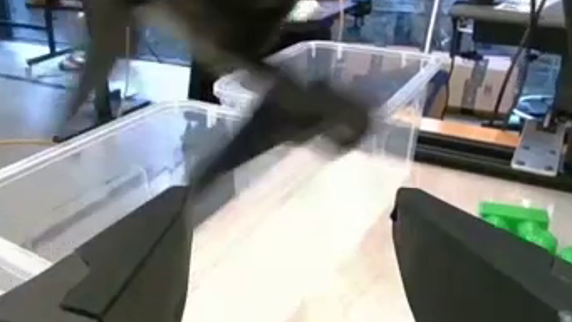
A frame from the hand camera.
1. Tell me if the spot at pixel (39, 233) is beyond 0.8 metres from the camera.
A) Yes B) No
B
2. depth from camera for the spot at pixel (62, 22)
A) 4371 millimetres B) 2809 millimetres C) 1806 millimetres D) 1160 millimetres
A
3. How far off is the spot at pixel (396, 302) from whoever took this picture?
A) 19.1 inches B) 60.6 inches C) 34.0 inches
A
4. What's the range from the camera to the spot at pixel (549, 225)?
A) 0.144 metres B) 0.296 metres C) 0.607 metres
C
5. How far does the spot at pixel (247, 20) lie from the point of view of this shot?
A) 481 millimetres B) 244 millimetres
B
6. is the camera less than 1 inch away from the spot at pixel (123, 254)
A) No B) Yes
A
